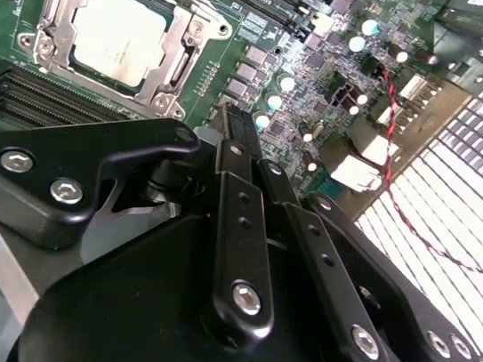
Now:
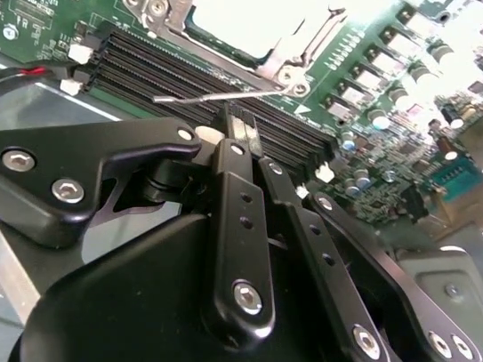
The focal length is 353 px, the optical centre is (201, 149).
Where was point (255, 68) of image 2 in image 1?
[133, 96]
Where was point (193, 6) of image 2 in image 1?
[74, 45]
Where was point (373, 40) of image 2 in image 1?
[228, 70]
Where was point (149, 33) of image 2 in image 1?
[41, 68]
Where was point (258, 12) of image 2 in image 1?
[127, 48]
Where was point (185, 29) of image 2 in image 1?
[70, 65]
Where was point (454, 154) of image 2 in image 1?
[314, 165]
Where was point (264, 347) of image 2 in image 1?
on the gripper
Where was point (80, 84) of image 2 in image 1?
out of view
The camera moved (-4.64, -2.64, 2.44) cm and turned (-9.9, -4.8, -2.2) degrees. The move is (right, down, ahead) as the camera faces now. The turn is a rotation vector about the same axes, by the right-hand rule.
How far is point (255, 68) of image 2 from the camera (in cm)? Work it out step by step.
Match in image 1: (133, 96)
Lens distortion: small
Corrected for the turn = (133, 96) rotated by (9.9, 4.8, 2.2) degrees = (164, 30)
Shift in x = 164 - 255 = -91 px
Pixels from centre = 164 - 201 = -37 px
Depth = (focal length * move right - pixels from centre * move ahead) / shift = (353 * (-4.64) - (-37) * 2.44) / (-91) = (-1637.92 - (-90.28)) / (-91) = -1547.64 / (-91) = 17.0 cm
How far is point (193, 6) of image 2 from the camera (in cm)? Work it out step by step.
Match in image 1: (74, 45)
Lens distortion: small
Corrected for the turn = (74, 45) rotated by (9.9, 4.8, 2.2) degrees = (104, -26)
Shift in x = 104 - 193 = -89 px
Pixels from centre = 104 - 201 = -97 px
Depth = (focal length * move right - pixels from centre * move ahead) / shift = (353 * (-4.64) - (-97) * 2.44) / (-89) = (-1637.92 - (-236.68)) / (-89) = -1401.24 / (-89) = 15.7 cm
